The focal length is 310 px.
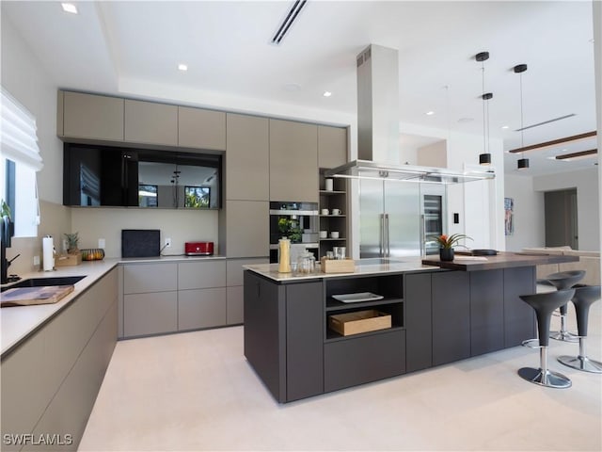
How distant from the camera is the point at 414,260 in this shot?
3279 mm

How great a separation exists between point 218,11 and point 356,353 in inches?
115

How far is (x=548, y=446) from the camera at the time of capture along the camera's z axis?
5.84 ft

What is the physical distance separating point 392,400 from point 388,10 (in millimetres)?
3005

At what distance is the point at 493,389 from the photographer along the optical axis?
2402mm

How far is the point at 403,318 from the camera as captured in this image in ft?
8.48

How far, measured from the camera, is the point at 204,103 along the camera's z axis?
3.84 metres

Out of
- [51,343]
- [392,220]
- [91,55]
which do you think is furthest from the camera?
[392,220]

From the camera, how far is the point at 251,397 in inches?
91.4

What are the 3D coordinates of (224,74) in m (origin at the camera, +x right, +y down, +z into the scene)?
(-0.86, -1.70, 3.48)

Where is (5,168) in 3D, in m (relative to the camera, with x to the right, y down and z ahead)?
(-2.38, -0.46, 2.49)

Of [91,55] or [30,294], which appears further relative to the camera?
[91,55]

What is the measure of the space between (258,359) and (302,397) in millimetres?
525

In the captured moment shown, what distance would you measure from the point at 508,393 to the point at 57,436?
2.86 meters

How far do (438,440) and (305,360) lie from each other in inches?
36.6

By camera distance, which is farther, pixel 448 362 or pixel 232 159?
pixel 232 159

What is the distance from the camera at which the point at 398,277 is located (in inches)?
103

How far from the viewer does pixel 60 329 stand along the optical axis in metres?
1.48

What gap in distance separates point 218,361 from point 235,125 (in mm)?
2806

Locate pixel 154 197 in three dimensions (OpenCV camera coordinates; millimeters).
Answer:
(-1800, -353, 3812)

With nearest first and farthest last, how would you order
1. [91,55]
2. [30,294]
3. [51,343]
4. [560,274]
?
[51,343], [30,294], [91,55], [560,274]

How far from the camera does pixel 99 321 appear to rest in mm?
2416
